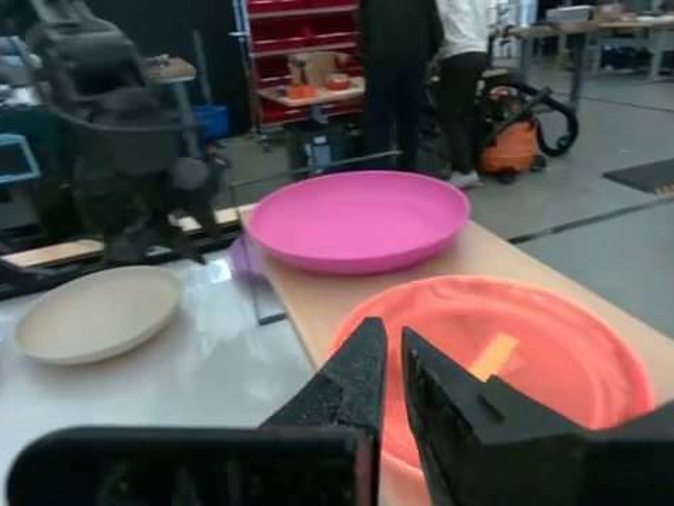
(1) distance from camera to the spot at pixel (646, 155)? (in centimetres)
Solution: Around 327.5 cm.
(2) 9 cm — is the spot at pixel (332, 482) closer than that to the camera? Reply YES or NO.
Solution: YES
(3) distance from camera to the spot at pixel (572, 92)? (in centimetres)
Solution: 343.0 cm or so.
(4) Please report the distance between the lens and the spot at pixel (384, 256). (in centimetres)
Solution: The camera is 32.4 cm from the spot at pixel (384, 256).
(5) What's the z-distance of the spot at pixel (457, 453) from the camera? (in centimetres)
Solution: The spot at pixel (457, 453) sits about 6.5 cm away.
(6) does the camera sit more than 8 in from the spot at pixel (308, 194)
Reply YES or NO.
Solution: YES
